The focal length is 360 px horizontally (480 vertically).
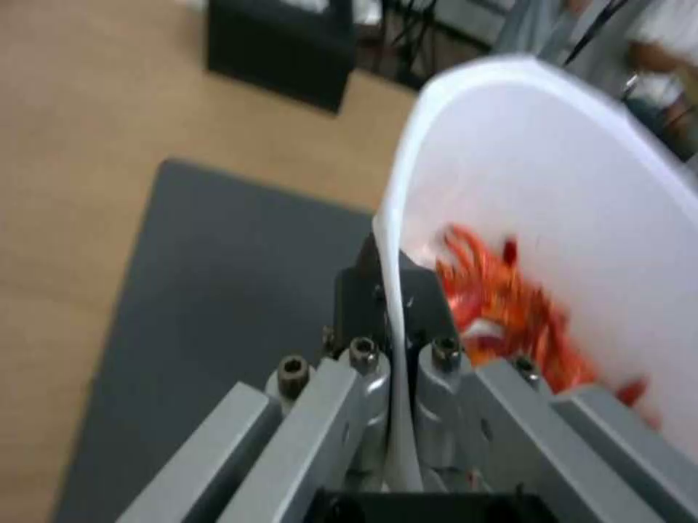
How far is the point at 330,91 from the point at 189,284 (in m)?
0.28

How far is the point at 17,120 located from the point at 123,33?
0.558 ft

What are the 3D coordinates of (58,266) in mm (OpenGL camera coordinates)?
(-267, -4, -321)

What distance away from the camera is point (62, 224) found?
1.110 ft

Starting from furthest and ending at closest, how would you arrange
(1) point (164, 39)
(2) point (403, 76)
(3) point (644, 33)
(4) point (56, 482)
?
(2) point (403, 76) > (3) point (644, 33) > (1) point (164, 39) > (4) point (56, 482)

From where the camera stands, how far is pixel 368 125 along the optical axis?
56.6 cm

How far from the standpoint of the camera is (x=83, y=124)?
0.40 meters

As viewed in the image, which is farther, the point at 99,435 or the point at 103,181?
the point at 103,181

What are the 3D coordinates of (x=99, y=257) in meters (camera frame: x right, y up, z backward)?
(-0.240, 0.002, -0.336)

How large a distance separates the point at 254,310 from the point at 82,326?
0.485 ft

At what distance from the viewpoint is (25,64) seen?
40.7 cm

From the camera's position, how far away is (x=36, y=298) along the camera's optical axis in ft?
0.99

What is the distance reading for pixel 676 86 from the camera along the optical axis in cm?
147.5

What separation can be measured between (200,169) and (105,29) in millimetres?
225

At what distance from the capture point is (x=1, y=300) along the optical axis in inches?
11.58

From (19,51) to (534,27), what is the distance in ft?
6.61

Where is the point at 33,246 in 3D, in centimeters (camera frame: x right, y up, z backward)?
(-29.1, 1.0, -32.1)

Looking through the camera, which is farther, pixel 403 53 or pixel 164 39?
pixel 403 53

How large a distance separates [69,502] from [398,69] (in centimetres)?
218.2

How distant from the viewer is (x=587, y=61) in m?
1.96

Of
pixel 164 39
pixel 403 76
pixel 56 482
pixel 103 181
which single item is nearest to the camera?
pixel 56 482

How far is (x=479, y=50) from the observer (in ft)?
9.48

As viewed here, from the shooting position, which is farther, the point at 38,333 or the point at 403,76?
the point at 403,76
